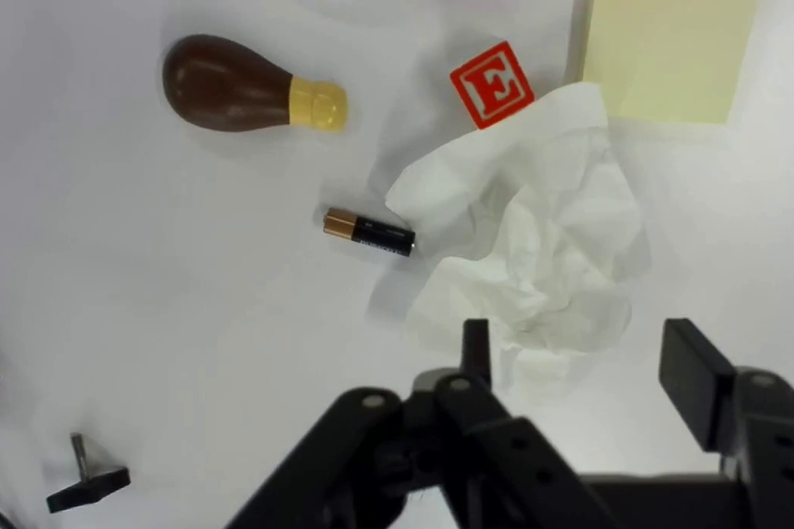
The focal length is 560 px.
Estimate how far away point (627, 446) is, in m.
0.38
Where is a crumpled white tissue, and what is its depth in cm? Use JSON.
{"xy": [550, 251], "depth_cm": 30.7}
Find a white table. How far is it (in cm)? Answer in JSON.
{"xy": [236, 336], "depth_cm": 33.2}
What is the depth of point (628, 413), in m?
0.37
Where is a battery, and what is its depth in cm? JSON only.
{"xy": [371, 230], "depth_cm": 29.2}
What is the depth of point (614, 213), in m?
0.29
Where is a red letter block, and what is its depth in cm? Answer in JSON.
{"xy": [493, 86], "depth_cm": 24.7}
